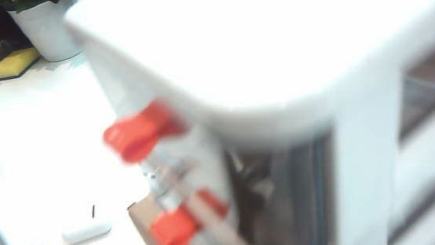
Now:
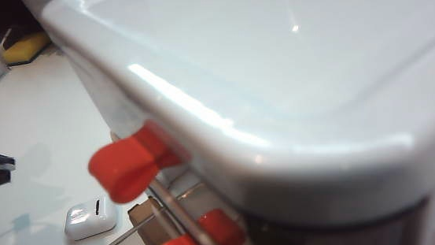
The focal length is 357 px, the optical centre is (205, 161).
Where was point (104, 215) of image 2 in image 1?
[100, 218]
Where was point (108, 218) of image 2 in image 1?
[103, 223]
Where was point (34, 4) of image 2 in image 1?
[24, 20]
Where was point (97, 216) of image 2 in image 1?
[93, 219]
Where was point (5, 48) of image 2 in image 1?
out of view
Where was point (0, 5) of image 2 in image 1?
out of view
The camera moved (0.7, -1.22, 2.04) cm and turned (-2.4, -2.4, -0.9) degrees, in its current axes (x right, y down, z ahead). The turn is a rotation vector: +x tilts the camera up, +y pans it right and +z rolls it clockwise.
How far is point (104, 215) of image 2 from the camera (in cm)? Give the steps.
Match in image 1: (100, 218)
Lens distortion: small
Without the rotation = (100, 218) rotated by (2.4, 2.4, 0.9) degrees = (116, 201)
Disparity in y = 201 - 215 = -14 px
Pixels from centre = 201 - 161 = 40 px
Depth = (focal length * move down - pixels from centre * move ahead) / disparity = (357 * (-1.22) - 40 * 2.04) / (-14) = (-435.54 - 81.6) / (-14) = -517.14 / (-14) = 36.9 cm
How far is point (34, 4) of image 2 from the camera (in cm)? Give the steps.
Match in image 1: (24, 20)
Lens distortion: small
Without the rotation = (24, 20) rotated by (2.4, 2.4, 0.9) degrees = (42, 3)
Disparity in x = 42 - 34 = 8 px, too small to triangulate
Depth by eye: about 75.7 cm
